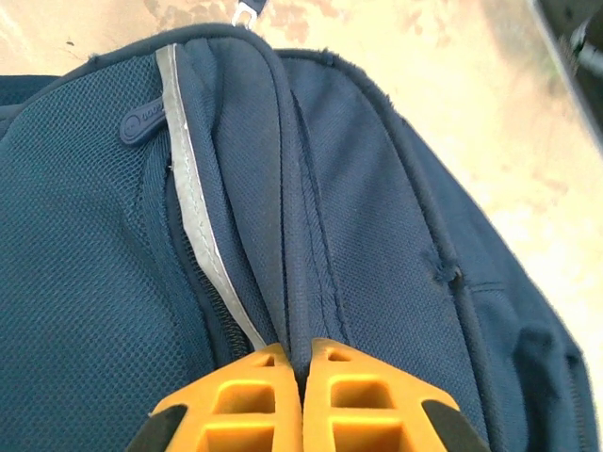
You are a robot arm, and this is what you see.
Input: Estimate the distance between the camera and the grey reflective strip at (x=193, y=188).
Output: 11.4cm
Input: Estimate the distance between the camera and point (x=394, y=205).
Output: 13.8cm
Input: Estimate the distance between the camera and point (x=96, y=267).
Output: 12.8cm
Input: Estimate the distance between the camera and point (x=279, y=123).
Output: 10.7cm
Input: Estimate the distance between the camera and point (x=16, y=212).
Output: 13.7cm
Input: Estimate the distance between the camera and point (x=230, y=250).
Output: 10.7cm
